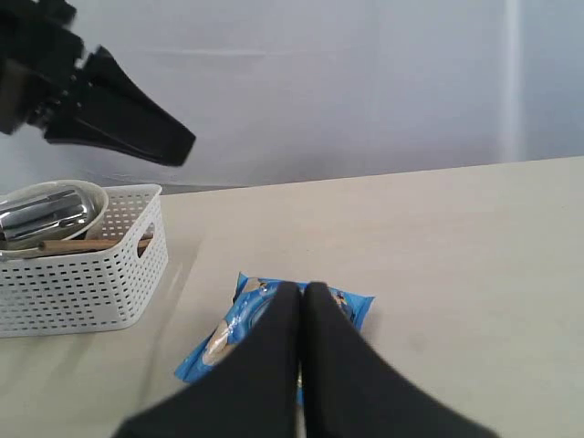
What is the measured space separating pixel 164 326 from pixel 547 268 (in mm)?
382

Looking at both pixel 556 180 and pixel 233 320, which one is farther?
pixel 556 180

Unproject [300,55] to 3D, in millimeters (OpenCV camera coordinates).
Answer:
(15, -240, 742)

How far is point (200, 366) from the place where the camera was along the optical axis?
0.34m

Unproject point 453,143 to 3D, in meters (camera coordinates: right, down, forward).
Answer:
(0.295, -0.105, 0.825)

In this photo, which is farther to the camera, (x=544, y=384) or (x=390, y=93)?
(x=390, y=93)

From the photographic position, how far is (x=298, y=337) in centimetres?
9.1

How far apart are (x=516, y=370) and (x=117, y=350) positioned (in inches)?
13.11

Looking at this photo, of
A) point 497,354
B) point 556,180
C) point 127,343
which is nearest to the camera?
point 497,354

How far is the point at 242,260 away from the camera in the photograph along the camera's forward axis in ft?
1.72

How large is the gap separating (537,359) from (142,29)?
0.69 m

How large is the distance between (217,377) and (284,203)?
0.58 m

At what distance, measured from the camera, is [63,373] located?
0.39 metres

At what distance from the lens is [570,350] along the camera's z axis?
14.10 inches

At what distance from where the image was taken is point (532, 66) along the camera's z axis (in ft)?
2.48

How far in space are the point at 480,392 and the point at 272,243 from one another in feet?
0.94

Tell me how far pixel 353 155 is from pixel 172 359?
542 mm

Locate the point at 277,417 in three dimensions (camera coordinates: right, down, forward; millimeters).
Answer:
(-2, 28, 58)

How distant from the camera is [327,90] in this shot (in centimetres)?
77.2

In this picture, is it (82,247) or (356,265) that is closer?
(82,247)

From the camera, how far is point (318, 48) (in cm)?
73.7

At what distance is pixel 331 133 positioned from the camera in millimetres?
811

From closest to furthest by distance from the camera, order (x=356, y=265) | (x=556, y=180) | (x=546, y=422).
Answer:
(x=546, y=422), (x=356, y=265), (x=556, y=180)
